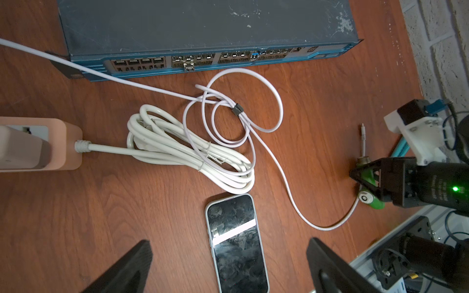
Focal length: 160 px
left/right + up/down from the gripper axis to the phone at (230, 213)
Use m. left by 0.001 metres and down by 0.095 metres
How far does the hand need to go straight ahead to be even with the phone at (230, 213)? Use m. 0.112 metres
